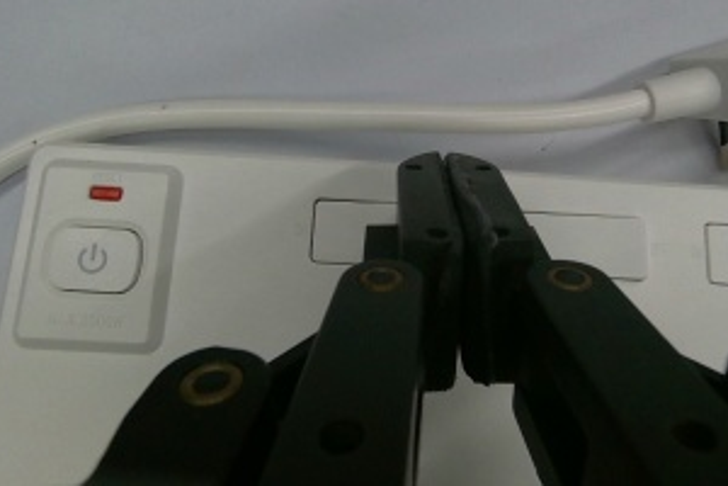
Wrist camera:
Is the power button more than 0.03 metres wide, edge to edge?
=> no
How big is the power button along its longest side?
=> about 0.018 metres
Give the depth of the power button relative to the camera.
=> about 0.108 metres
depth of the small red indicator
=> about 0.111 metres
